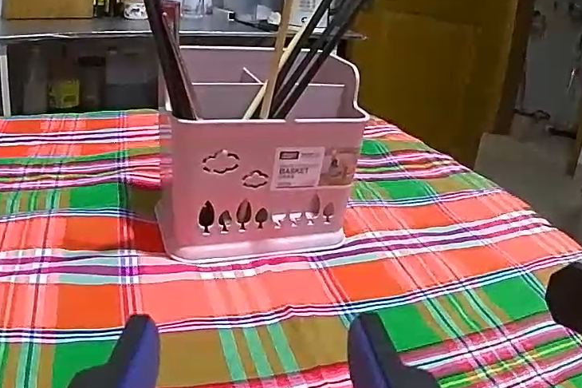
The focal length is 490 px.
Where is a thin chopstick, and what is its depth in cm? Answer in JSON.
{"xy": [308, 69], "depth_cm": 32.3}
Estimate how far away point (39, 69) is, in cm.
147.3
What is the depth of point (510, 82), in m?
3.129
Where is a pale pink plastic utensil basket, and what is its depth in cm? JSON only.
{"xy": [219, 164], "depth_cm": 33.2}
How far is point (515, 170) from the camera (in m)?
2.607
